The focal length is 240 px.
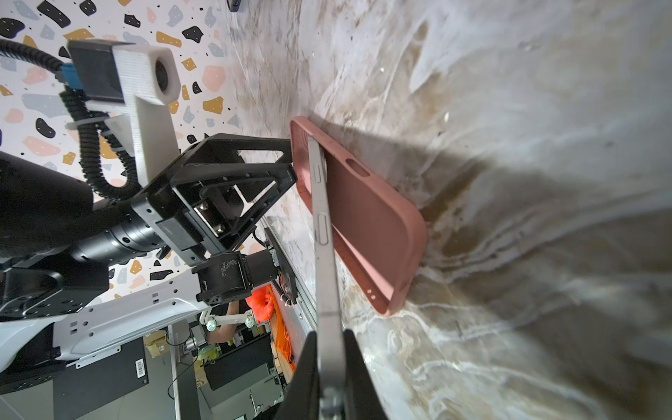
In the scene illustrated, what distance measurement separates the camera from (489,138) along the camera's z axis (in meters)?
0.072

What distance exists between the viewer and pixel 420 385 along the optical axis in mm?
140

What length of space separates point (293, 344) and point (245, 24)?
2.193 ft

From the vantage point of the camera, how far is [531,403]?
0.264 ft

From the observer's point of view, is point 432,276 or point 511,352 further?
point 432,276

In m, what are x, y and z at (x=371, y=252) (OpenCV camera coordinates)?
(0.022, 0.023, 0.131)

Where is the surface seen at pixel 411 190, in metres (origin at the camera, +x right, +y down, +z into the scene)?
(0.036, -0.008, 0.108)

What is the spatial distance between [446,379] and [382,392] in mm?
96

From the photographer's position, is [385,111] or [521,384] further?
[385,111]

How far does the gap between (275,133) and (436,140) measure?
24.5cm

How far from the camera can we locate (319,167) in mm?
126

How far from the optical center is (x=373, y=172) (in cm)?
12.5

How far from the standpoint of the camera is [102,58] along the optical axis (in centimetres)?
13.9

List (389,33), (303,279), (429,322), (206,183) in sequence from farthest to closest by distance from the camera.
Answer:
1. (303,279)
2. (206,183)
3. (429,322)
4. (389,33)

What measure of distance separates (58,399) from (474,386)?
3.778 ft

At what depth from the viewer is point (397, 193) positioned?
0.112 meters

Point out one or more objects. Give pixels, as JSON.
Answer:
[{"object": "pink phone case", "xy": [374, 217]}]

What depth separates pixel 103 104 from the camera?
0.494ft
